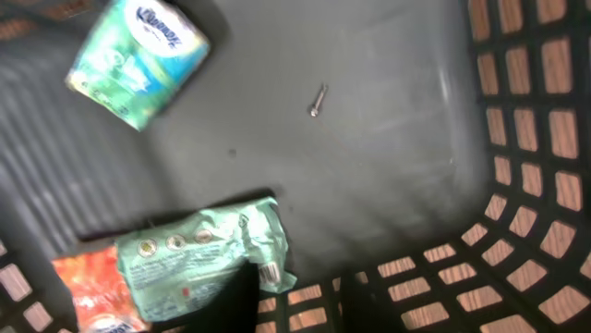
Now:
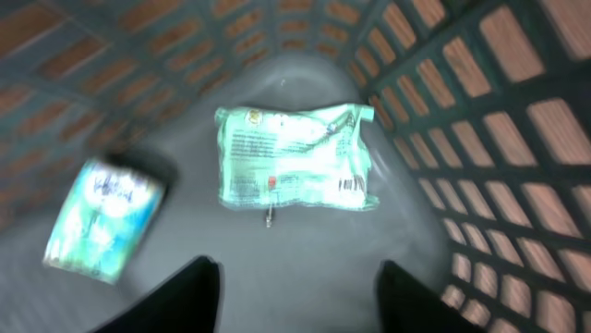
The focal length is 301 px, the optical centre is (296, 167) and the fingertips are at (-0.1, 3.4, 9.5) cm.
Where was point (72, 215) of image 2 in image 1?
[109, 37]
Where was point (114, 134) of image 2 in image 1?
out of view
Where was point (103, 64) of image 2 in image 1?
out of view
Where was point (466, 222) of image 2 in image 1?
[528, 162]
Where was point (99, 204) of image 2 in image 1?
[140, 35]
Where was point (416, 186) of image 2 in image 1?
[479, 117]
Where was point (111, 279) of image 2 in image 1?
[137, 124]
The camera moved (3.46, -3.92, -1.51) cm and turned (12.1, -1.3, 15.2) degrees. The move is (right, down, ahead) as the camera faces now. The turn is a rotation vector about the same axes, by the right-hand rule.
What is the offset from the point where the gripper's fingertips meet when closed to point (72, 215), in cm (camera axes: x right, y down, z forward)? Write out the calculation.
In image 1: (109, 37)
Lens distortion: small
With the camera's turn undone = (109, 37) rotated by (-12.1, 1.3, -15.2) degrees = (109, 156)
Parallax in y = 156 − 215 = -59 px
Pixels from centre = 156 − 167 = -11 px
Depth = (focal length × move down − pixels from centre × move ahead) / parallax = (301 × (-3.92) − (-11) × (-1.51)) / (-59) = (-1179.92 − 16.61) / (-59) = -1196.53 / (-59) = 20.3 cm
Right of the camera ≈ -15.3 cm
Down from the camera ≈ 3.3 cm
Offset = (right, down, depth) − fingertips = (-15.3, 3.3, 20.3) − (-0.1, 3.4, 9.5) = (-15.2, -0.1, 10.8) cm
Between the fingers? no
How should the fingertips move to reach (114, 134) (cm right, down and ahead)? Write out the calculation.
In image 1: out of view, so can't triangulate
Depth by eye ≈ 19.5 cm
Right of the camera = (x − centre x) × depth / focal length = (114 − 296) × 19.5 / 301 = -11.8 cm
Down from the camera = (y − centre y) × depth / focal length = (134 − 167) × 19.5 / 301 = -2.1 cm
Offset = (right, down, depth) − fingertips = (-11.8, -2.1, 19.5) − (-0.1, 3.4, 9.5) = (-11.7, -5.5, 10.0) cm
Between the fingers? no
